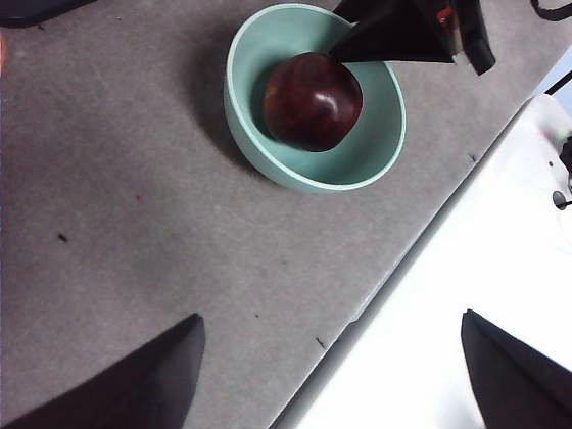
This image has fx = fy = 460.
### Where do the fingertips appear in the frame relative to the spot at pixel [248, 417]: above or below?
Above.

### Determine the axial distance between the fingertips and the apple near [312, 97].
Roughly 17.5 cm.

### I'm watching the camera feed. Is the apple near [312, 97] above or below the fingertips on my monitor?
Above.

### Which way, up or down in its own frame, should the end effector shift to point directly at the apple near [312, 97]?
Up.

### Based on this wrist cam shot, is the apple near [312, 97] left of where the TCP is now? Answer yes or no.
Yes.

